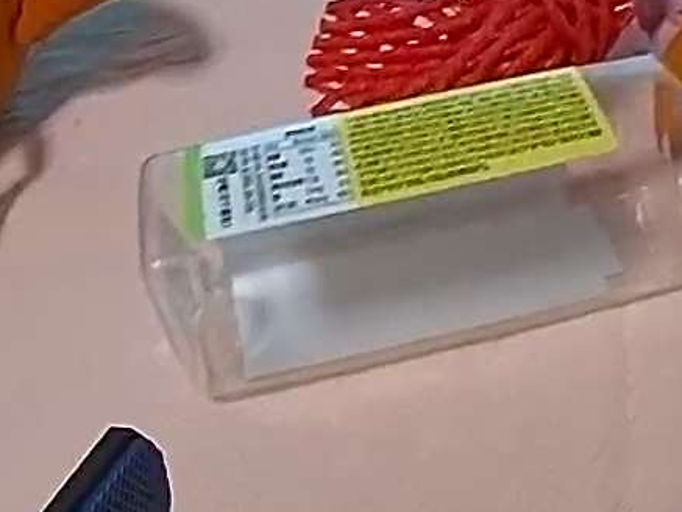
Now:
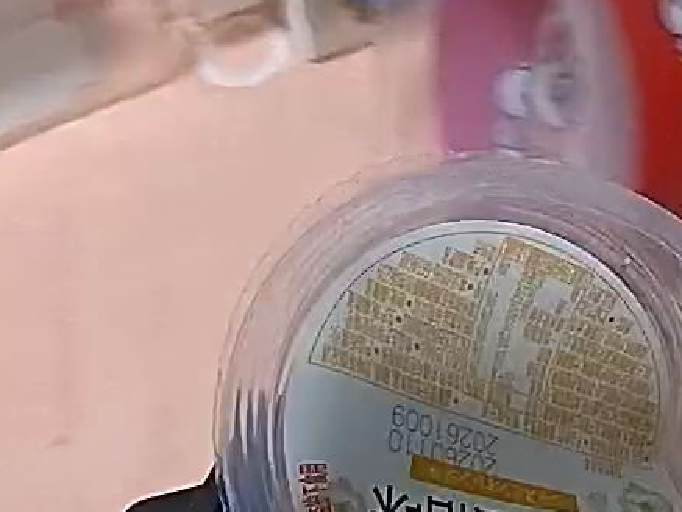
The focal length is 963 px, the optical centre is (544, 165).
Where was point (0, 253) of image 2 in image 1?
[537, 438]
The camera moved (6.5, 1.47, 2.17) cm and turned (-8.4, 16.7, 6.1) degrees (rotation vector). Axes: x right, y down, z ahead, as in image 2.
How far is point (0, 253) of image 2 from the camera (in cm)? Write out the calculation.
Same point in image 1: (537, 438)
Lens distortion: too large to triangulate
Depth by eye ≈ 19.7 cm
